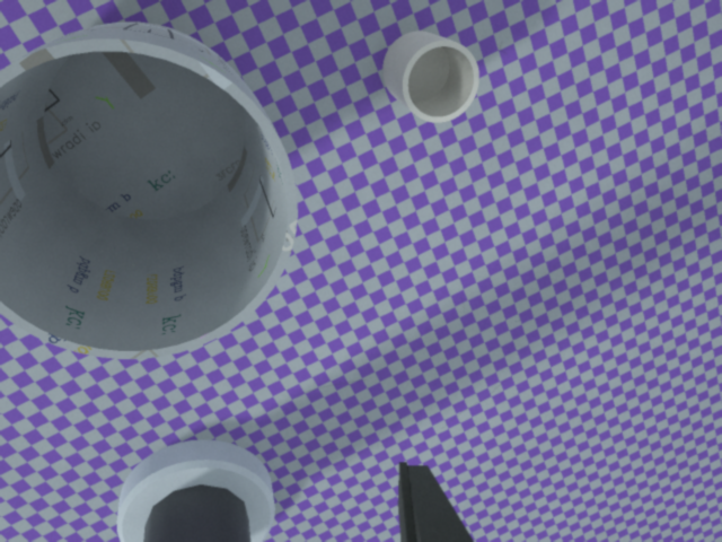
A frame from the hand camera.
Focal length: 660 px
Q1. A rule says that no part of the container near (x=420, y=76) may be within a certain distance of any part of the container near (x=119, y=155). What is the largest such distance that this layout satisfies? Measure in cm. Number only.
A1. 6

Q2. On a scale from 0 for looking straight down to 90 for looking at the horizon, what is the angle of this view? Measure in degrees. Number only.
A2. 30

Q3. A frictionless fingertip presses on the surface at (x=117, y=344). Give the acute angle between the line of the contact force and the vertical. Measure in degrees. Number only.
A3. 88

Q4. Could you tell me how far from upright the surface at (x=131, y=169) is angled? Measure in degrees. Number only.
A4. 90

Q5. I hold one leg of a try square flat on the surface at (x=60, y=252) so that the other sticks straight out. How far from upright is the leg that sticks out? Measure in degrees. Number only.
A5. 86

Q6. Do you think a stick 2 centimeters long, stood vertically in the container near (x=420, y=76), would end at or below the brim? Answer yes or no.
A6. yes

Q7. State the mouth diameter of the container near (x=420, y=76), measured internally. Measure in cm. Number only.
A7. 3

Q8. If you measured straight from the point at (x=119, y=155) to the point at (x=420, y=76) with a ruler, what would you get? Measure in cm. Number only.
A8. 14

